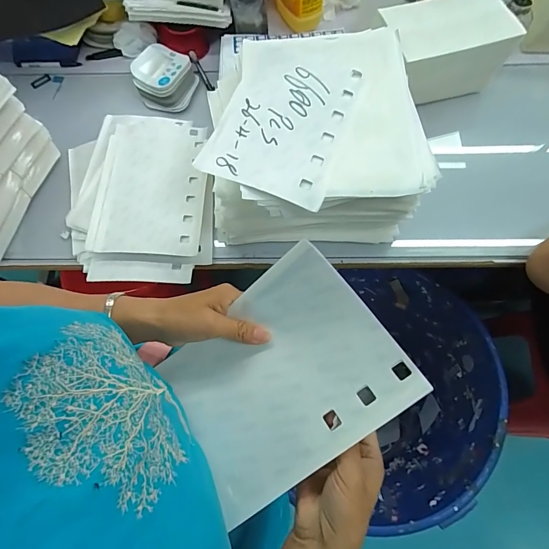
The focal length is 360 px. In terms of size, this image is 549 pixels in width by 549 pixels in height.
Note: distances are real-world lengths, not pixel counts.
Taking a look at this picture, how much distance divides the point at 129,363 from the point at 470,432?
73.1 centimetres

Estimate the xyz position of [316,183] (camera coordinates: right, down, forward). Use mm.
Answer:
(52, -111, 437)

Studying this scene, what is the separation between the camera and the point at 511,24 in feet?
1.89

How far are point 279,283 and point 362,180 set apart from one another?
19.0 cm

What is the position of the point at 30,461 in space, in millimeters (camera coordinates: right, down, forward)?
(-136, 104, 200)

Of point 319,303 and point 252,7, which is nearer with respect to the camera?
point 319,303

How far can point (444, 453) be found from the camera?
780 millimetres

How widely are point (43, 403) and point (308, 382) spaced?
0.21 meters

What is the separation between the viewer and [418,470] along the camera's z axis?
80.7cm

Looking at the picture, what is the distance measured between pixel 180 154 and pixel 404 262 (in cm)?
42.3

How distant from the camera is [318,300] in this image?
1.092 feet

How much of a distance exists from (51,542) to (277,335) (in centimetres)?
21.6

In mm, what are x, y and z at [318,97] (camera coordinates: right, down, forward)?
(57, -231, 470)

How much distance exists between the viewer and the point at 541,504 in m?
1.61

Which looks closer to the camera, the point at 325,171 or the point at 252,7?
the point at 325,171

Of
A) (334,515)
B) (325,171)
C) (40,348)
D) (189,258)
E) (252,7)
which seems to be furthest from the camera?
(252,7)

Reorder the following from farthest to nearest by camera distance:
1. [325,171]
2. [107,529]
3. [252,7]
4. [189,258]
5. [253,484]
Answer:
[252,7], [189,258], [325,171], [253,484], [107,529]

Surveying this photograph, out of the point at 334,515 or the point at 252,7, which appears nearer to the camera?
the point at 334,515

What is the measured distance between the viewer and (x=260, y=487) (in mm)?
320

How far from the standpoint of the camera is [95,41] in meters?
0.72

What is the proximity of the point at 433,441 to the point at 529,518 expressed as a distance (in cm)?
123.3

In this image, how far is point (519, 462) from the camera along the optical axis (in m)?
1.72

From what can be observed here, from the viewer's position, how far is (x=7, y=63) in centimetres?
70.3
